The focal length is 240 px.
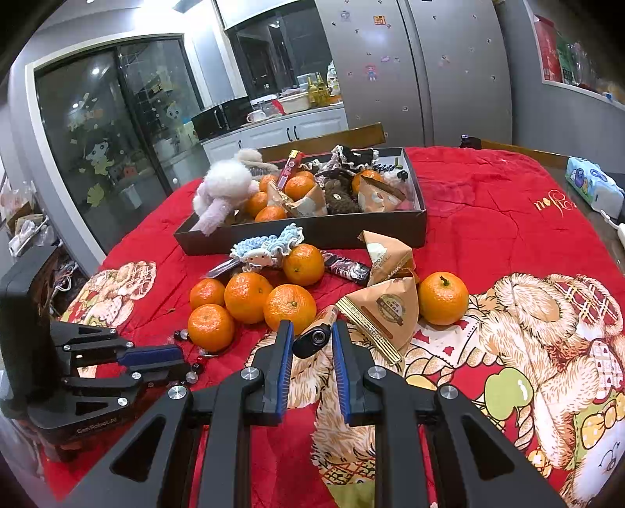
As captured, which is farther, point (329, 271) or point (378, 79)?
point (378, 79)

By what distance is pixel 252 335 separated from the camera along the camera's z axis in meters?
0.186

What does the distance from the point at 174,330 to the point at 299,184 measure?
22.5cm

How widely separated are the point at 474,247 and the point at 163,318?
33.1cm

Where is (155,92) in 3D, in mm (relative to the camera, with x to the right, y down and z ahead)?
(-1297, -1437, 1284)

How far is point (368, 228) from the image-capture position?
8.42 inches

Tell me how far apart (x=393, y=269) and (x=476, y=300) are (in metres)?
0.076

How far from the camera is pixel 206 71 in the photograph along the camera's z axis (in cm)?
157.1

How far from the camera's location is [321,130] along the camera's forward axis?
58.46 inches

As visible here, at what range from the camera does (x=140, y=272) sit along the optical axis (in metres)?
0.315

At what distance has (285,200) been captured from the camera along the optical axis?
0.286 m

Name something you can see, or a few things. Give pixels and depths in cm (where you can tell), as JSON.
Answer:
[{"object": "red blanket", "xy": [488, 203], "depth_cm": 23.7}, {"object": "glass sliding door", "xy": [117, 133]}, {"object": "microwave", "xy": [221, 117], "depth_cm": 155.5}, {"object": "big grey fridge", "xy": [414, 74], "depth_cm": 77.1}, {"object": "white counter", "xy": [274, 129], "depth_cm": 156.6}]

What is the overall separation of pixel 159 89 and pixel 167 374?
7.510ft

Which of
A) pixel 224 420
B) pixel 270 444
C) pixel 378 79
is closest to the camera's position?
pixel 224 420

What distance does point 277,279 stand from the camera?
8.95 inches

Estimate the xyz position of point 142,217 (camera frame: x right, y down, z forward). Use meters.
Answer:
(-1.294, -0.370, 1.487)

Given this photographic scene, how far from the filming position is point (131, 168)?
4.292 feet

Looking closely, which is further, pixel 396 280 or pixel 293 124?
pixel 293 124
